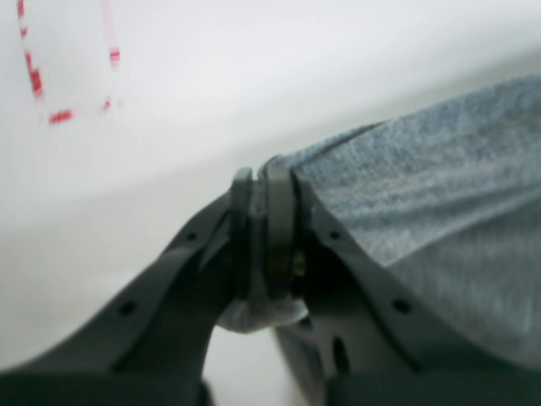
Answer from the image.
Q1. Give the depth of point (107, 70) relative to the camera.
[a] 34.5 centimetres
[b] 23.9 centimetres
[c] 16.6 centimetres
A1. [b]

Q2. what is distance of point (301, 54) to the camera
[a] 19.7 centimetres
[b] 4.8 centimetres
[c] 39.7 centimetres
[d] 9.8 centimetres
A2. [a]

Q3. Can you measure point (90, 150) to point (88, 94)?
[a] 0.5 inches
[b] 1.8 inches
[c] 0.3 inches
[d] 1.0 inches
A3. [b]

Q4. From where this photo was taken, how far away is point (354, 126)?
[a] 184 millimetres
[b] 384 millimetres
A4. [a]

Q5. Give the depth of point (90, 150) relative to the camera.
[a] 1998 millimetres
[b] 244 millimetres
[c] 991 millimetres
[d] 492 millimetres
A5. [b]

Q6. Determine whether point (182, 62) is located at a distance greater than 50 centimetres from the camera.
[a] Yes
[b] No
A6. [b]

